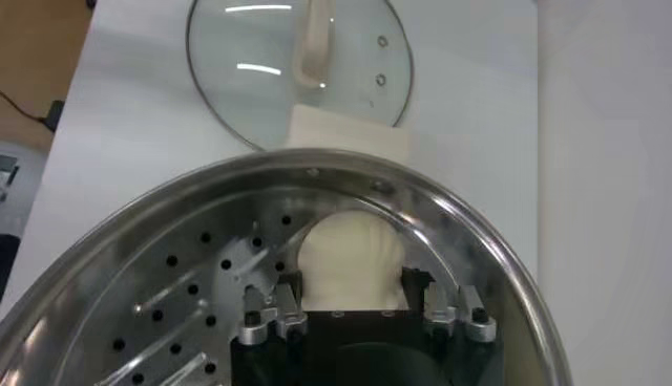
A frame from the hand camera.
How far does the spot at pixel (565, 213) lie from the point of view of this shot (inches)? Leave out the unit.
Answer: 18.3
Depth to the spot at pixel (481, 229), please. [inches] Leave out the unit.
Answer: 9.5
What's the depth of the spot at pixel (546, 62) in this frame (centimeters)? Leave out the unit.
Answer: 53.5
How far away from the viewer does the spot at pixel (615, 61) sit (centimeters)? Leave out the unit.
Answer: 43.3
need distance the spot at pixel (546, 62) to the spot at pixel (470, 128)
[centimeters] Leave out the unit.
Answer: 19.0
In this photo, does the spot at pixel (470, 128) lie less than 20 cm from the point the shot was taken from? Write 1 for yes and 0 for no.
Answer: 0
